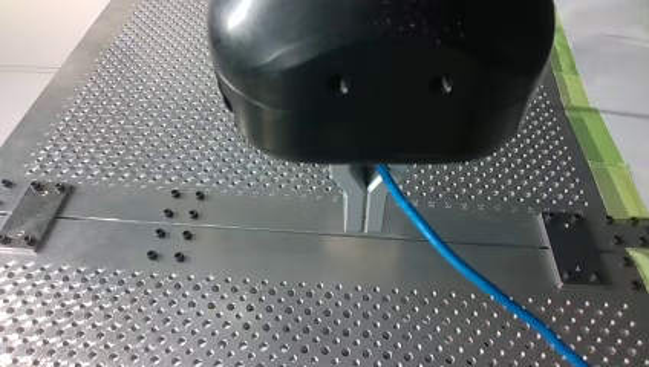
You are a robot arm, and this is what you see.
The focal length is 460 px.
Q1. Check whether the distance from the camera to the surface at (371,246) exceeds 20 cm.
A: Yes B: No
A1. A

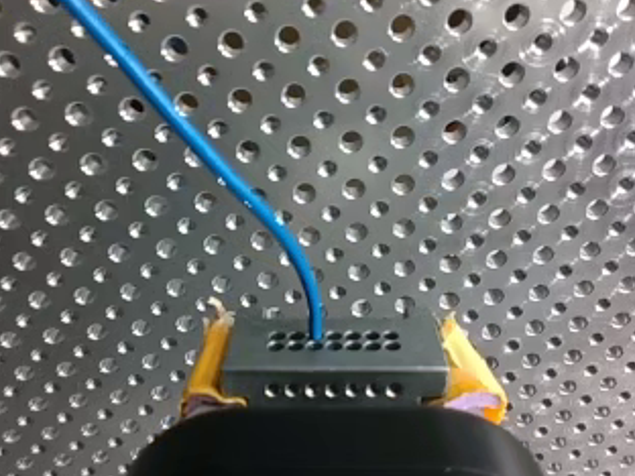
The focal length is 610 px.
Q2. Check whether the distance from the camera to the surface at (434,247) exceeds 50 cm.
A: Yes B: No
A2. B

